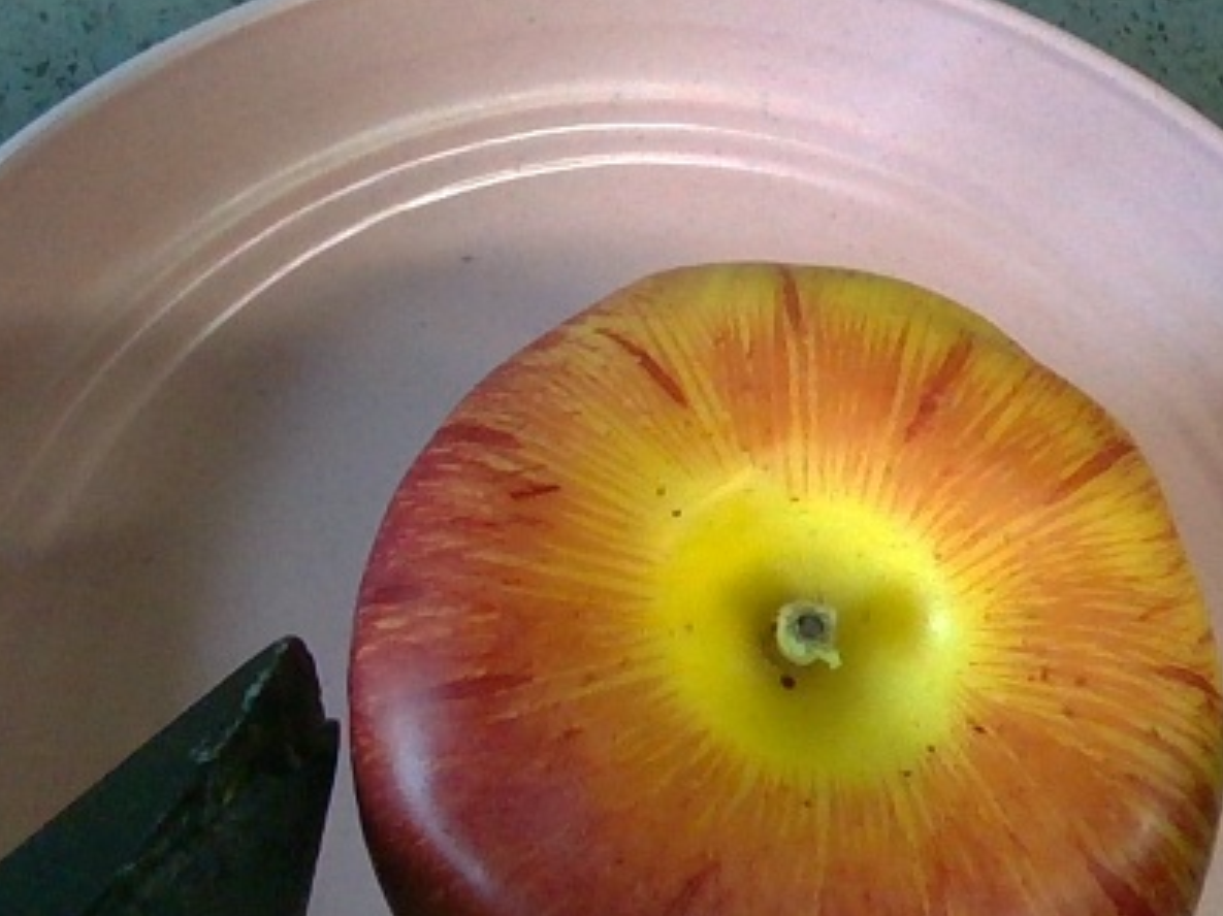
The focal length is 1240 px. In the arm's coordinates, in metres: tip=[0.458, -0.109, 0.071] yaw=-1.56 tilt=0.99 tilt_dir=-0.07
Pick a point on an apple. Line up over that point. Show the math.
Apple: at (787, 688)
Spot straight below the gripper: (815, 654)
Gap right in the image ≈ -0.006 m
Gap up in the image ≈ -0.007 m
Image right, in the arm's axes = (cos(yaw), sin(yaw)) = (cos(-1.56), sin(-1.56)) = (0.011, -1.000)
Image up, in the arm's axes = (-sin(yaw), cos(yaw)) = (1.000, 0.011)
Move = gap right × image right + gap up × image up = -0.006 × (0.011, -1.000) + (-0.007) × (1.000, 0.011) = (-0.007, 0.006) m
Target = tip + move = (0.458, -0.109) + (-0.007, 0.006) = (0.451, -0.103) m
Distance to move = √((-0.007)² + 0.006²) = 0.009 m
Lined up before moving (within 0.02 m)? 0.009 < 0.02, so yes
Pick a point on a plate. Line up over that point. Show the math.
Plate: at (94, 440)
Spot straight below the gripper: (815, 654)
Gap right in the image ≈ -0.074 m
Gap up in the image ≈ 0.031 m
Image right, in the arm's axes = (cos(yaw), sin(yaw)) = (cos(-1.56), sin(-1.56)) = (0.011, -1.000)
Image up, in the arm's axes = (-sin(yaw), cos(yaw)) = (1.000, 0.011)
Move = gap right × image right + gap up × image up = -0.074 × (0.011, -1.000) + 0.031 × (1.000, 0.011) = (0.030, 0.074) m
Target = tip + move = (0.458, -0.109) + (0.030, 0.074) = (0.488, -0.035) m
Distance to move = √(0.030² + 0.074²) = 0.080 m
Lined up before moving (within 0.02 m)? 0.080 ≥ 0.02, so no
